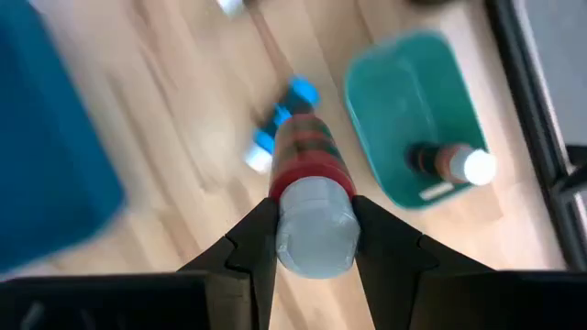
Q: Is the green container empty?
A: No, there is a small dark item with a white end in it.
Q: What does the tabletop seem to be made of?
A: Light wood or wood-look laminate
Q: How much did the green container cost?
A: I can't tell its price from the photo.
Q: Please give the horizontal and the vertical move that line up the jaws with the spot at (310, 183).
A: left by 0.005 m, up by 0.015 m
